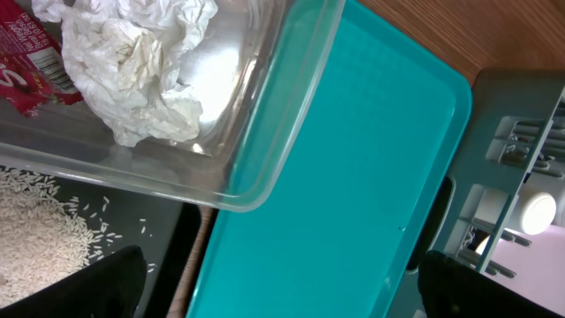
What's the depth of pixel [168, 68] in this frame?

7.4in

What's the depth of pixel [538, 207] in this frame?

13.6in

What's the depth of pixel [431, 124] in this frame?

15.5in

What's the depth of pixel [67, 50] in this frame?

6.6in

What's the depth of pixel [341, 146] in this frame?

13.3in

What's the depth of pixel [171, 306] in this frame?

11.5in

